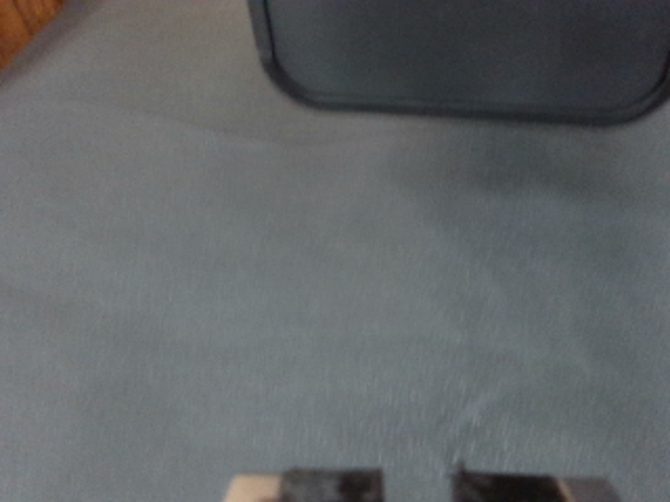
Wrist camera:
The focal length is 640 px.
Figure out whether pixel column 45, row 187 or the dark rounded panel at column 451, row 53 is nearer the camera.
the dark rounded panel at column 451, row 53
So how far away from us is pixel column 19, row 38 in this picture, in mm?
484 millimetres or so.
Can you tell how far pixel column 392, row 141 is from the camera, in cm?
Depth: 34.6 centimetres.
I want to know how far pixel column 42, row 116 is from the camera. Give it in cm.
Maybe 38.8 centimetres.
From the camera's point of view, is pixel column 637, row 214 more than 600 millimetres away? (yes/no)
no
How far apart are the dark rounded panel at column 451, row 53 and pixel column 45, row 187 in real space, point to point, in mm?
approx 244 millimetres
